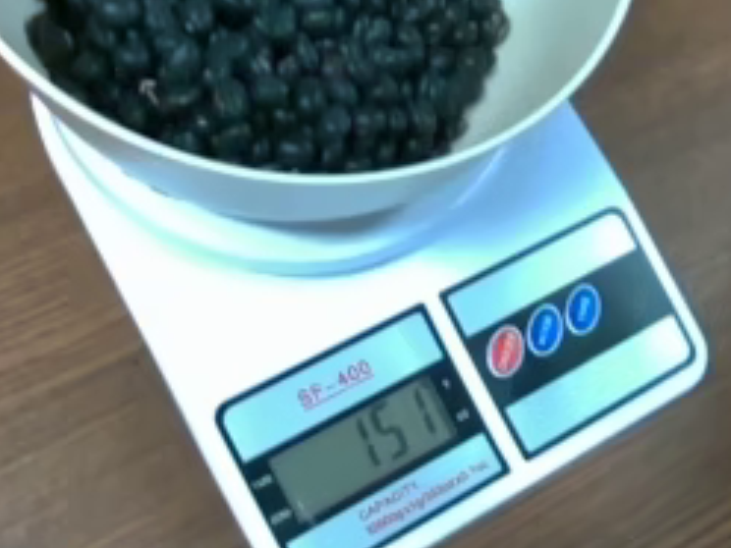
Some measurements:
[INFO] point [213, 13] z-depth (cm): 26
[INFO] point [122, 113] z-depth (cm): 24
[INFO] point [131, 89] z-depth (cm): 25
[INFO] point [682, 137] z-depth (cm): 34
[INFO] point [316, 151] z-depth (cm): 25
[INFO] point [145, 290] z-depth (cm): 27
